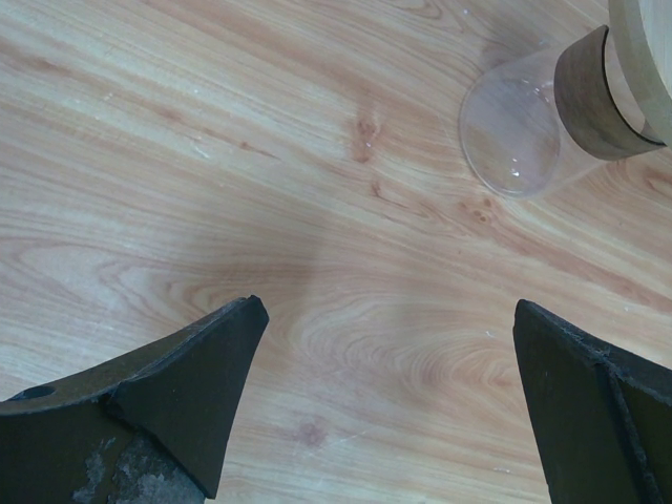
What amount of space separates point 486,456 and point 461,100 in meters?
0.229

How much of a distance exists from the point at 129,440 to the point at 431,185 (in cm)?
22.9

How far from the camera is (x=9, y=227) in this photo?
21.4 centimetres

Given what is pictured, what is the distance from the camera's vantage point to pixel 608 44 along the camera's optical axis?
0.598ft

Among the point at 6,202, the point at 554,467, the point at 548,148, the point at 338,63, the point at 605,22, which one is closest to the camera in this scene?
the point at 554,467

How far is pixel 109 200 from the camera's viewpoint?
0.741ft

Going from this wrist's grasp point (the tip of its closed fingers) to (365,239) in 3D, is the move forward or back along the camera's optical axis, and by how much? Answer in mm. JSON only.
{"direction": "forward", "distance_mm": 113}

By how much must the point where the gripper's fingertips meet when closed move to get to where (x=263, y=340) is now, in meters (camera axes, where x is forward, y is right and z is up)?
(0.094, -0.053, -0.028)

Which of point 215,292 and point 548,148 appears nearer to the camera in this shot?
point 215,292

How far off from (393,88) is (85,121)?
163 millimetres

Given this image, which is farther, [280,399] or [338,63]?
[338,63]

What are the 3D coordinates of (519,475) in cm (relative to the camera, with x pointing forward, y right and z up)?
(28.3, 12.0, -14.6)

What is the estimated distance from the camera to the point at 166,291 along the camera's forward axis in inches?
9.09

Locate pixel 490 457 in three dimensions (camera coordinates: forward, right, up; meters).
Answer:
(0.278, 0.099, -0.131)

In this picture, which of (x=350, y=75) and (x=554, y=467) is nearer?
(x=554, y=467)

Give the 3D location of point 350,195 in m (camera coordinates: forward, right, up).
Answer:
(0.261, 0.009, 0.032)

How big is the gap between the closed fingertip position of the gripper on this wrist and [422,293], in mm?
128

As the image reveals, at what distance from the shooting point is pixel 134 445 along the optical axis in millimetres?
82

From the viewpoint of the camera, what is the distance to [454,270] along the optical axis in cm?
27.8

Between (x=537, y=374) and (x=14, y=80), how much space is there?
24.7cm

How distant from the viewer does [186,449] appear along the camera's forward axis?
102 mm

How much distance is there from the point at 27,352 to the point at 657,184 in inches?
16.67

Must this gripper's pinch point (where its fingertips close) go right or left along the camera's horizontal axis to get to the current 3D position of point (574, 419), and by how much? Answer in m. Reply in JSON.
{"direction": "right", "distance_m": 0.037}

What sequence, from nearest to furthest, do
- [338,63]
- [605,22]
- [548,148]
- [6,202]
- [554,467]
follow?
[554,467] < [6,202] < [338,63] < [548,148] < [605,22]

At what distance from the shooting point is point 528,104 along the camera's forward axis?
302 millimetres

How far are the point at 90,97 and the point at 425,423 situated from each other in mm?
246

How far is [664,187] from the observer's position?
1.111 ft
